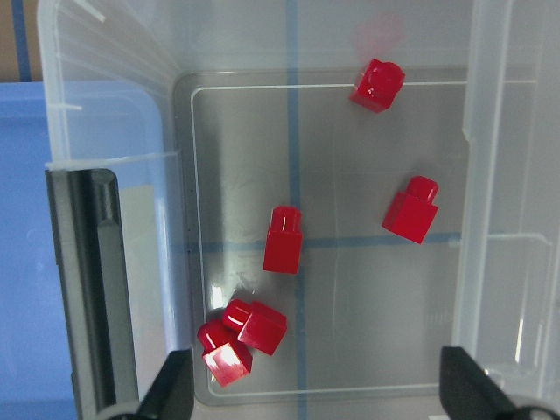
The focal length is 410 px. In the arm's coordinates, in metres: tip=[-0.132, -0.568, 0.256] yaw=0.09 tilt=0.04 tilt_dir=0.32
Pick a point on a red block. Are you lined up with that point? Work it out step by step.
Red block: at (411, 213)
Spot straight below the gripper: (289, 255)
Gap right in the image ≈ 0.108 m
Gap up in the image ≈ 0.032 m
Image right, in the arm's axes = (cos(yaw), sin(yaw)) = (cos(0.09), sin(0.09)) = (0.996, 0.090)
Image up, in the arm's axes = (-sin(yaw), cos(yaw)) = (-0.090, 0.996)
Move = gap right × image right + gap up × image up = 0.108 × (0.996, 0.090) + 0.032 × (-0.090, 0.996) = (0.105, 0.042) m
Target = tip + move = (-0.132, -0.568) + (0.105, 0.042) = (-0.027, -0.526) m
Length of the move = √(0.105² + 0.042²) = 0.113 m
Lined up (within 0.02 m)? 0.113 ≥ 0.02, so no
